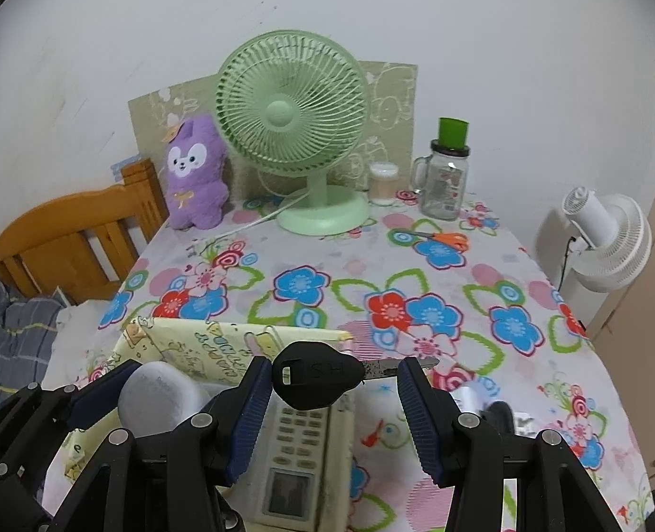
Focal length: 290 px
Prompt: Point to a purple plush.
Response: x=195, y=169

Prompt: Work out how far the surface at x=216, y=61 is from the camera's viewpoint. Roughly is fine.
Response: About 430 millimetres

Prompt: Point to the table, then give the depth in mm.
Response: x=385, y=269, 405 millimetres

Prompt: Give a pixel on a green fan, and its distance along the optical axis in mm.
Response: x=290, y=107, 318 millimetres

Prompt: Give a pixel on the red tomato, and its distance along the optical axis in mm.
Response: Not in this picture

